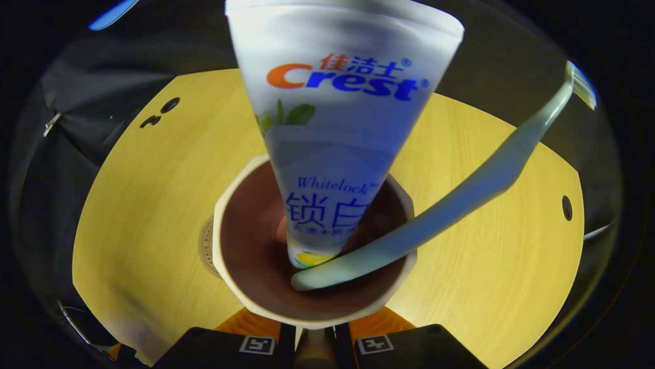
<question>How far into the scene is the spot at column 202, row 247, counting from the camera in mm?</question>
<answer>199</answer>
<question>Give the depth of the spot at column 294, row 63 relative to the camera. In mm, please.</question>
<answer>36</answer>
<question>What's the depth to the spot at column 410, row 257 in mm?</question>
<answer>74</answer>
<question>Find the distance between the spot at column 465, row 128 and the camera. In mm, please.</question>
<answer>261</answer>
